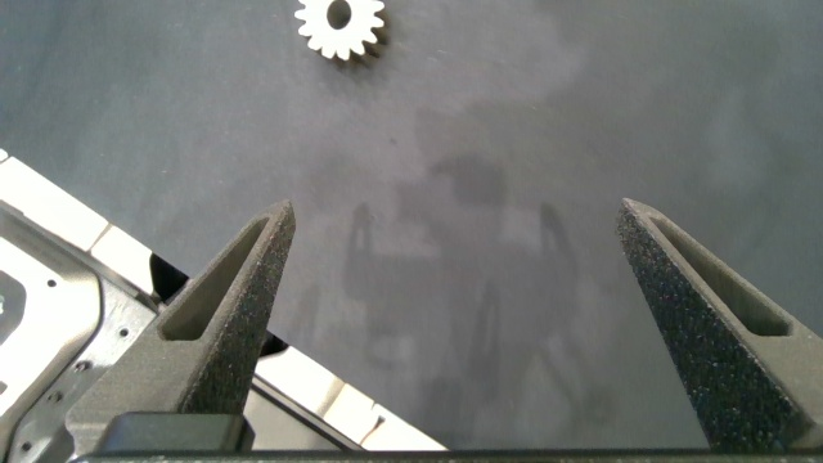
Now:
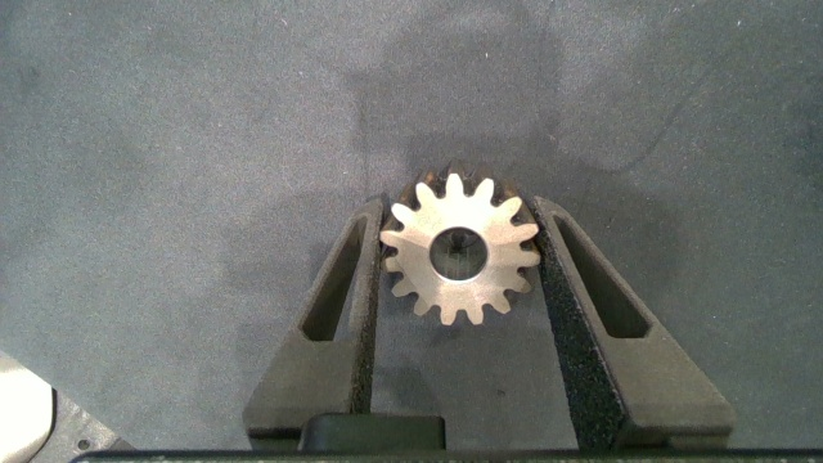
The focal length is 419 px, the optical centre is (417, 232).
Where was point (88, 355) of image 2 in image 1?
[130, 185]
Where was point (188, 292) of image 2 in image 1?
[192, 118]
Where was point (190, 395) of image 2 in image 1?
[199, 199]
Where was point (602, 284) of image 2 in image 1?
on the gripper
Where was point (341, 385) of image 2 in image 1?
on the gripper
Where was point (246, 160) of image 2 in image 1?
[219, 20]
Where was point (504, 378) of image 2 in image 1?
[393, 128]
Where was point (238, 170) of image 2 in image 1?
[215, 28]
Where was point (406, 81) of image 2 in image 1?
out of view
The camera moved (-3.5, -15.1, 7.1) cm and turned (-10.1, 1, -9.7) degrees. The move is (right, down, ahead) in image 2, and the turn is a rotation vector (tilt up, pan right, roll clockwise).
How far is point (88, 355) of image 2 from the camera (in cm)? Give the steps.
In image 1: (130, 185)
Lens distortion: small
Without the rotation = (130, 185) rotated by (10.1, -1, 9.7) degrees = (124, 55)
Shift in y = 55 - 355 = -300 px
Pixels from centre = 55 - 232 = -177 px
Depth = (focal length * move down - pixels from centre * move ahead) / shift = (419 * (-15.1) - (-177) * 7.1) / (-300) = (-6326.9 - (-1256.7)) / (-300) = -5070.2 / (-300) = 16.9 cm
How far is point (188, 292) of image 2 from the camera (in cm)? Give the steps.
In image 1: (192, 118)
Lens distortion: small
Without the rotation = (192, 118) rotated by (10.1, -1, 9.7) degrees = (196, -9)
Shift in y = -9 - 292 = -301 px
Pixels from centre = -9 - 232 = -241 px
Depth = (focal length * move down - pixels from centre * move ahead) / shift = (419 * (-15.1) - (-241) * 7.1) / (-301) = (-6326.9 - (-1711.1)) / (-301) = -4615.8 / (-301) = 15.3 cm
